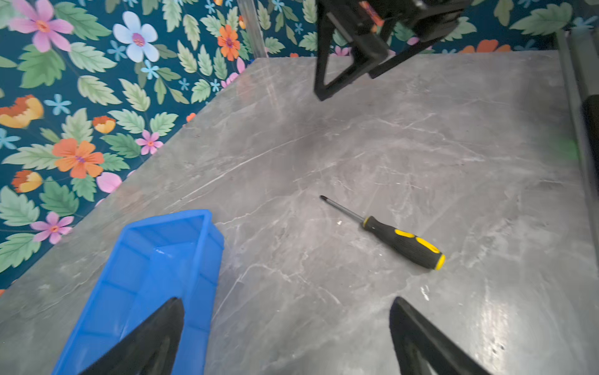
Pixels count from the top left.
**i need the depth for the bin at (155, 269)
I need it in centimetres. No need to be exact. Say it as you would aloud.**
Thirty-one centimetres

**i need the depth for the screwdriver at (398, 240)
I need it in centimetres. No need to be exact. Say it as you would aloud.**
Twenty-four centimetres

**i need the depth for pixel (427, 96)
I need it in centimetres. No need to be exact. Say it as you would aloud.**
Thirty-nine centimetres

